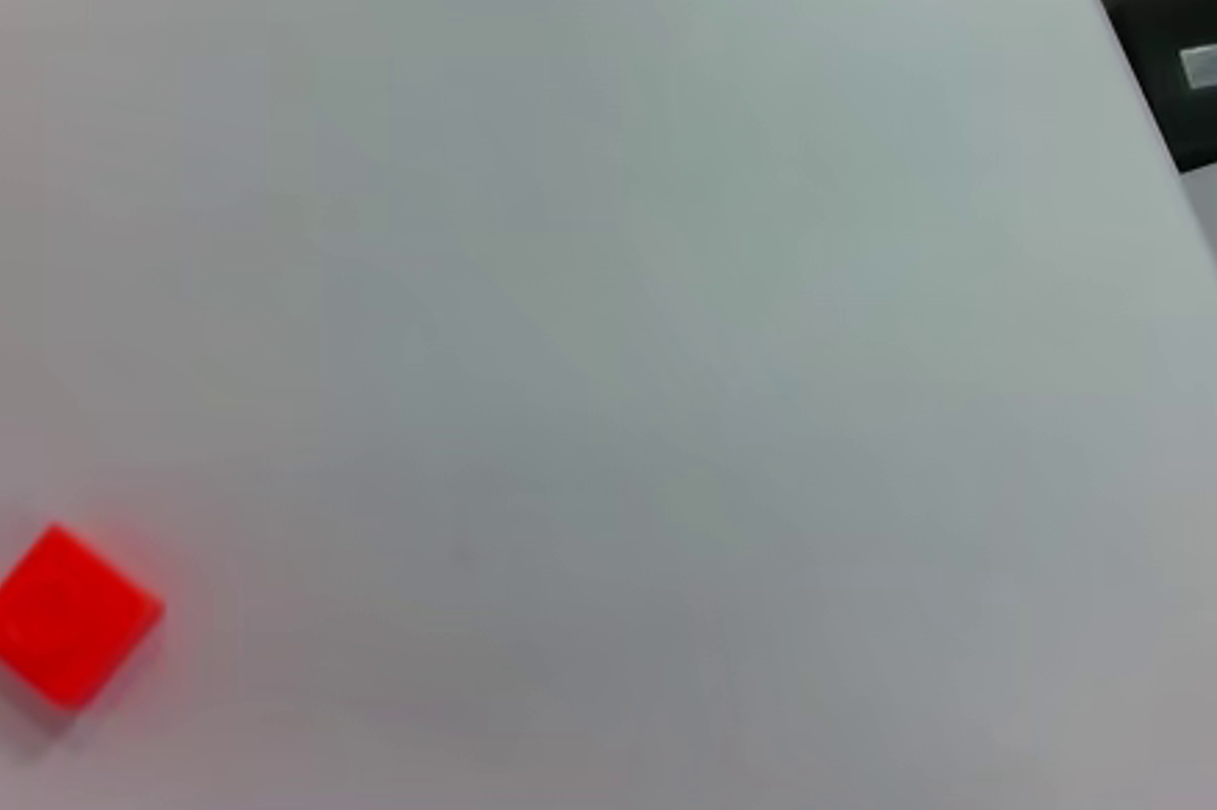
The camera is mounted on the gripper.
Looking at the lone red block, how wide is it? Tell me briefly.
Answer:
A gripper closing on the lone red block needs an opening of about 0.016 m.
